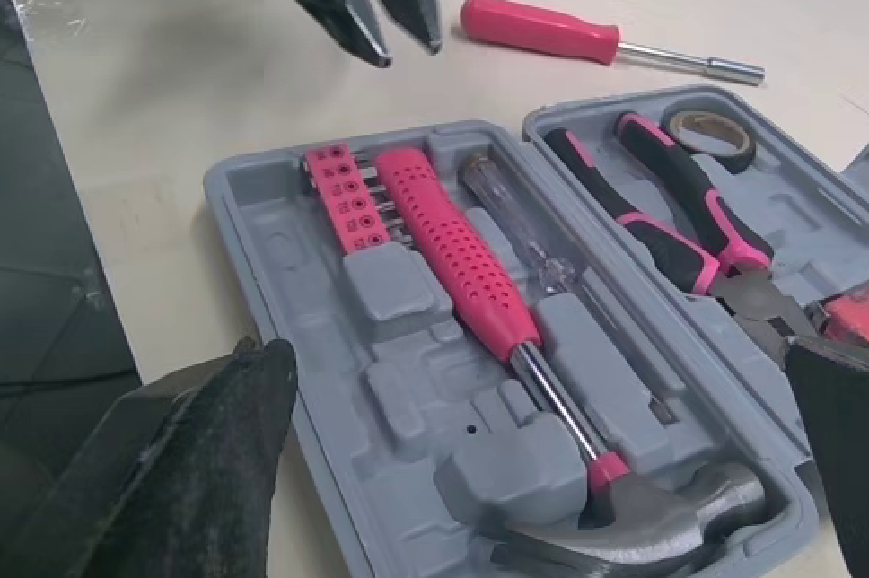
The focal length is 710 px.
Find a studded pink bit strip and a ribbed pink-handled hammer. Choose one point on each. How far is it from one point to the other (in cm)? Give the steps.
Studded pink bit strip: pixel (352, 196), depth: about 24.9 cm
Ribbed pink-handled hammer: pixel (458, 261), depth: about 23.2 cm
Difference in the image plane: about 4.5 cm
Depth difference = 24.9 - 23.2 = 1.7 cm
Total distance = sqrt(difference in the image plane^2 + depth difference^2) = sqrt(4.5^2 + 1.7^2) = 4.8 cm
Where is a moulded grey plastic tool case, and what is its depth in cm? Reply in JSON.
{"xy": [440, 394], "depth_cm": 20.3}
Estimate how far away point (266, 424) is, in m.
0.088
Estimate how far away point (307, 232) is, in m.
0.243
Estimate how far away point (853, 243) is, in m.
0.285
